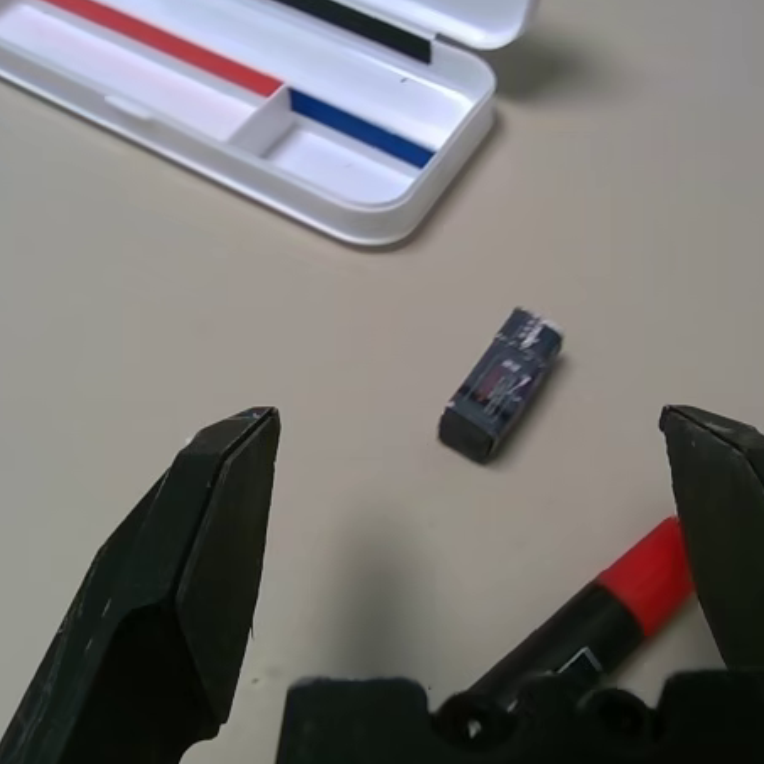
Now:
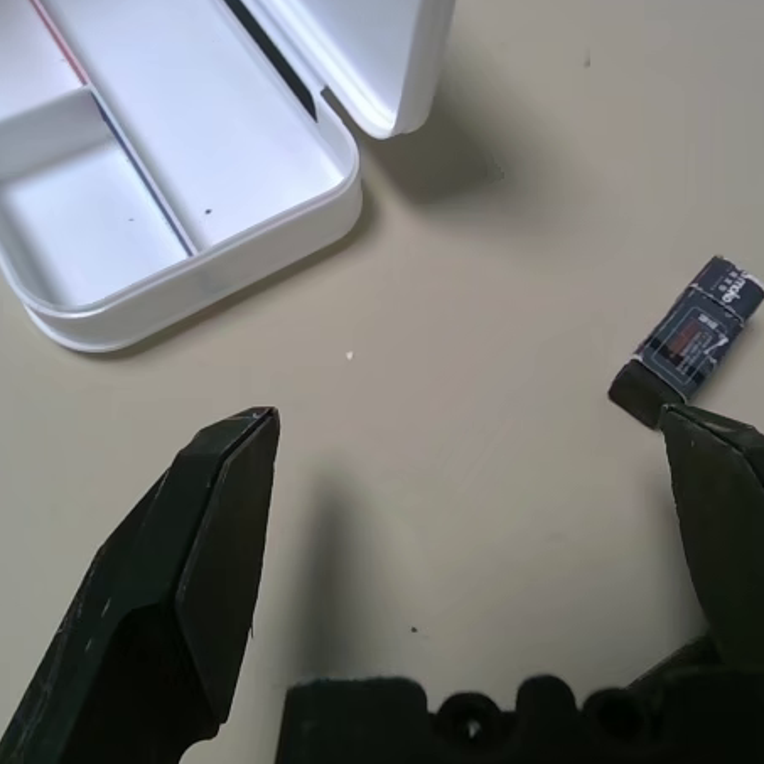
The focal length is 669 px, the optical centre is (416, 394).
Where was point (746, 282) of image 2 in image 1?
[542, 328]
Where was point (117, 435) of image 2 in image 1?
out of view
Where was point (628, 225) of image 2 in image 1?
[444, 289]
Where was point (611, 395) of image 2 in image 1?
[441, 438]
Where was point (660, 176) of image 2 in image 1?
[471, 244]
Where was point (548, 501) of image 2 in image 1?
[384, 541]
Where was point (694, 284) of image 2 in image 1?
[499, 334]
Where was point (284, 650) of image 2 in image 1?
hidden
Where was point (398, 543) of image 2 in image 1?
hidden
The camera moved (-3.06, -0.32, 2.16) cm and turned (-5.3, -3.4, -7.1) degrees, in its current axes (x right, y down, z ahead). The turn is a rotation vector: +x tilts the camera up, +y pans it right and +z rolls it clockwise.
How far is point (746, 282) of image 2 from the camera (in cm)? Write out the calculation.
Same point in image 1: (542, 328)
Lens distortion: small
With the camera's turn undone = (542, 328) rotated by (5.3, 3.4, 7.1) degrees = (597, 283)
Shift in x = 597 - 746 = -149 px
Pixels from centre = 597 - 416 = 181 px
Depth = (focal length × move right - pixels from centre × move ahead) / shift = (669 × (-3.06) - 181 × 2.16) / (-149) = (-2047.14 - 390.96) / (-149) = -2438.1 / (-149) = 16.4 cm
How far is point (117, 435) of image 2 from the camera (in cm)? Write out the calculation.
Same point in image 1: out of view, so can't triangulate
Estimated depth ≈ 14.8 cm
